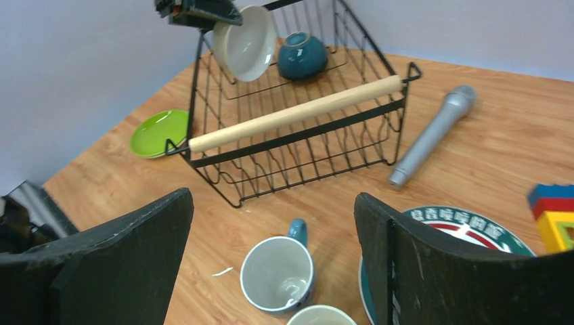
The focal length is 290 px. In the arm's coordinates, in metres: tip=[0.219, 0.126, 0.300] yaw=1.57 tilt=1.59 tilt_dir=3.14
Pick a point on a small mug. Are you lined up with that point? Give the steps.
Small mug: pixel (277, 269)
Going straight down, the gripper lands at: (333, 322)
Error right in the picture ≈ -0.059 m
Error up in the picture ≈ 0.053 m
Picture right, in the arm's axes = (cos(yaw), sin(yaw)) = (cos(1.57), sin(1.57)) = (0.001, 1.000)
Picture up, in the arm's axes = (-sin(yaw), cos(yaw)) = (-1.000, 0.001)
Move = error right × picture right + error up × picture up = -0.059 × (0.001, 1.000) + 0.053 × (-1.000, 0.001) = (-0.053, -0.059) m
New position = tip + move = (0.219, 0.126) + (-0.053, -0.059) = (0.166, 0.067) m
Length of the move = √((-0.053)² + (-0.059)²) = 0.079 m
Lined up (within 0.02 m)? 0.079 ≥ 0.02, so no
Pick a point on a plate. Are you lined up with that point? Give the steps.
Plate: pixel (461, 223)
Going straight down, the gripper lands at: (333, 322)
Error right in the picture ≈ 0.178 m
Error up in the picture ≈ 0.099 m
Picture right, in the arm's axes = (cos(yaw), sin(yaw)) = (cos(1.57), sin(1.57)) = (0.001, 1.000)
Picture up, in the arm's axes = (-sin(yaw), cos(yaw)) = (-1.000, 0.001)
Move = error right × picture right + error up × picture up = 0.178 × (0.001, 1.000) + 0.099 × (-1.000, 0.001) = (-0.099, 0.178) m
New position = tip + move = (0.219, 0.126) + (-0.099, 0.178) = (0.120, 0.304) m
Length of the move = √((-0.099)² + 0.178²) = 0.204 m
Lined up (within 0.02 m)? 0.204 ≥ 0.02, so no
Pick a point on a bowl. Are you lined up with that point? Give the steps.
Bowl: pixel (244, 43)
Going straight down, the gripper lands at: (333, 322)
Error right in the picture ≈ -0.086 m
Error up in the picture ≈ 0.373 m
Picture right, in the arm's axes = (cos(yaw), sin(yaw)) = (cos(1.57), sin(1.57)) = (0.001, 1.000)
Picture up, in the arm's axes = (-sin(yaw), cos(yaw)) = (-1.000, 0.001)
Move = error right × picture right + error up × picture up = -0.086 × (0.001, 1.000) + 0.373 × (-1.000, 0.001) = (-0.373, -0.086) m
New position = tip + move = (0.219, 0.126) + (-0.373, -0.086) = (-0.154, 0.040) m
Length of the move = √((-0.373)² + (-0.086)²) = 0.383 m
Lined up (within 0.02 m)? 0.383 ≥ 0.02, so no
